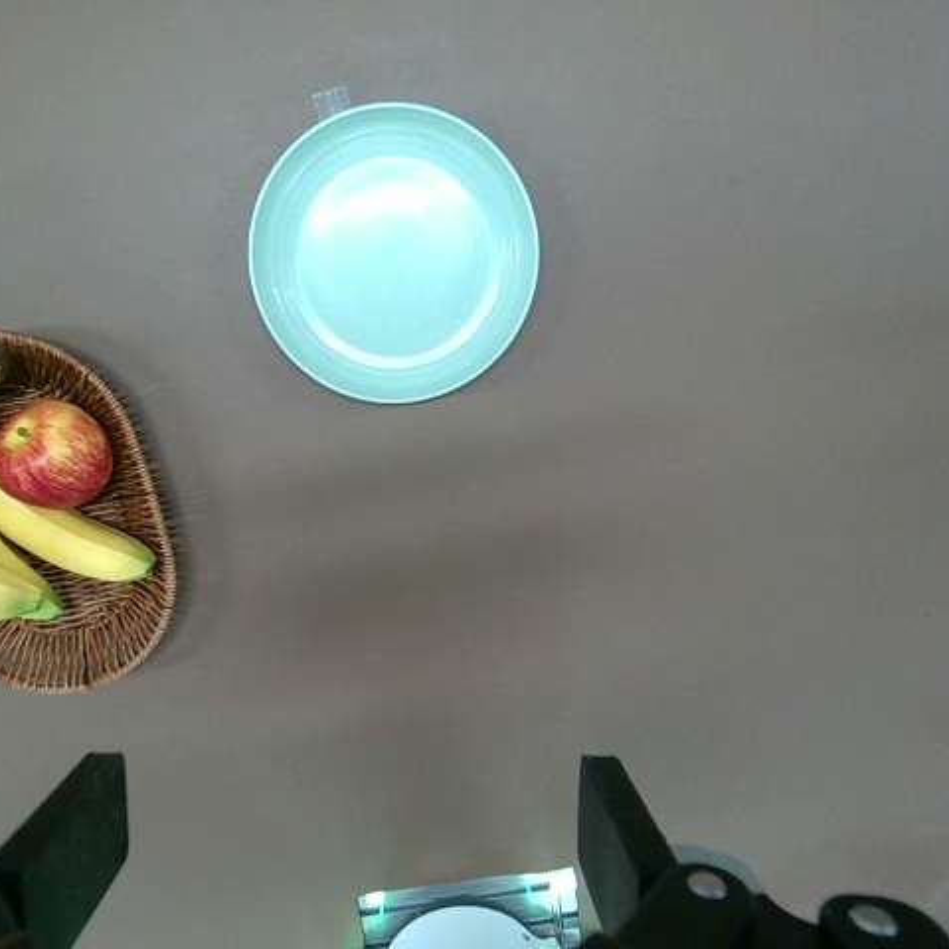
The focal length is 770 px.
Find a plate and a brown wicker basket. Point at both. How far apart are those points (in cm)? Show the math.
Plate: at (394, 228), depth ~ 53.2 cm
Brown wicker basket: at (109, 627), depth ~ 59.5 cm
Difference across the image ~ 36.5 cm
Depth difference = 59.5 - 53.2 = 6.3 cm
Distance = sqrt(difference across the image**2 + depth difference**2) = sqrt(36.5**2 + 6.3**2) = 37.0 cm
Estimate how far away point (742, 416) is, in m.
0.573
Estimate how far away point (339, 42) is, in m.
0.508
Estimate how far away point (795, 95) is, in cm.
51.9
